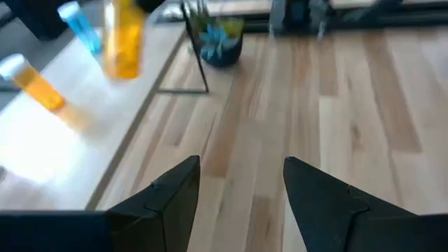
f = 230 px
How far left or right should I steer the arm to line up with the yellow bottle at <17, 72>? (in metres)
0.224 m to the left
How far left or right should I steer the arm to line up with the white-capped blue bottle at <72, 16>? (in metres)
0.213 m to the left
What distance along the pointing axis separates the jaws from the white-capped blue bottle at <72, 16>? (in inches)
9.1 in
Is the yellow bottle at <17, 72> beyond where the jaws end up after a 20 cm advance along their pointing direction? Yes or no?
no
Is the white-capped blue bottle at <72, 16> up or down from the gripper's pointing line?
up
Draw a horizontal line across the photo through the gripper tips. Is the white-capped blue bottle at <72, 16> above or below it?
above
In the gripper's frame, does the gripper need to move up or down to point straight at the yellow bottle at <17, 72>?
up
